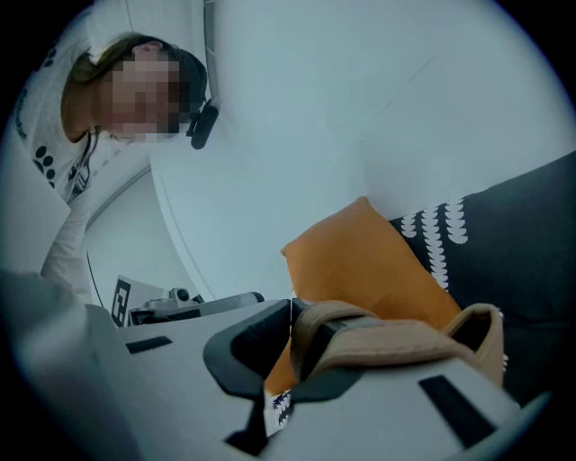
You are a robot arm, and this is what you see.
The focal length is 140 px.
Prompt: Compare the depth of the spot at x=211, y=173 and the spot at x=391, y=305; which is closer to the camera?
Response: the spot at x=391, y=305

Prompt: Give the depth of the spot at x=337, y=183 relative to the camera. A rough figure will do. Don't use digits.
Response: five hundred ninety-four millimetres

Prompt: distance camera the spot at x=287, y=181
A rough figure will do. Don't use digits.
Response: nine hundred forty-five millimetres

Prompt: distance camera the spot at x=268, y=266
A rough figure will do. Don't use digits.
Response: one thousand four hundred twenty-eight millimetres

Prompt: How much distance lies between the spot at x=287, y=125 and the spot at x=287, y=181, point to point? A rough figure will do. Don't use digits.
Response: three hundred seventy-one millimetres

Prompt: Which sits further from the lens, the spot at x=195, y=207 or the spot at x=287, y=125?
Response: the spot at x=195, y=207

